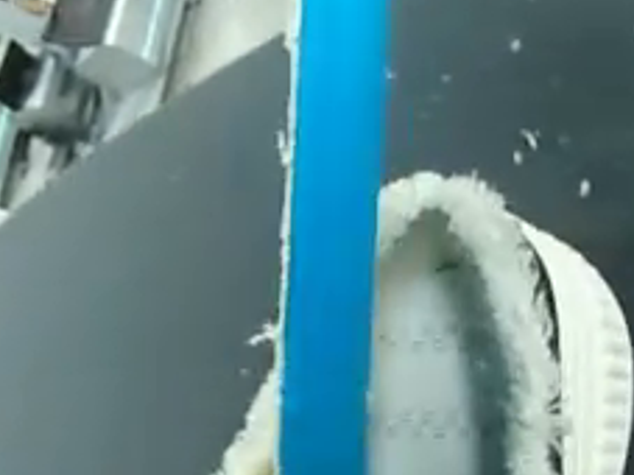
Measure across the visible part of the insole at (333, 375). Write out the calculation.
Physical span ≈ 1.3 cm
Endpoints: (281, 374), (368, 376)
Apparent span = √((368 − 281)² + (376 − 374)²) = 87 px
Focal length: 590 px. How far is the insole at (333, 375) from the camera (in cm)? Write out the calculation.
Distance = focal length × physical span ÷ apparent span = 590 × 1.3 ÷ 87 = 8.8 cm
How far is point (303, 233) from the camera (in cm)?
8.9
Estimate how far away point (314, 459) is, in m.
0.09
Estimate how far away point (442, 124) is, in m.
0.20
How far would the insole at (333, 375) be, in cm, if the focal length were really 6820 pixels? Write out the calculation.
Distance = focal length × physical span ÷ apparent span = 6820 × 1.3 ÷ 87 = 101.9 cm
